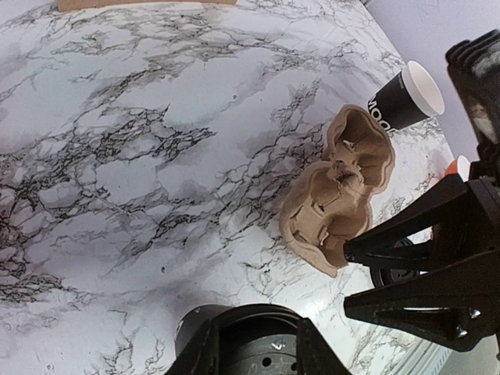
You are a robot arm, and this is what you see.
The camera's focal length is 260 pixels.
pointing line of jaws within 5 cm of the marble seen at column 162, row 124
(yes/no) no
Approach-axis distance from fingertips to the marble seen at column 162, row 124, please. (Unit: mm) approx. 189 mm
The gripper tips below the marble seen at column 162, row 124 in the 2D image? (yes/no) yes
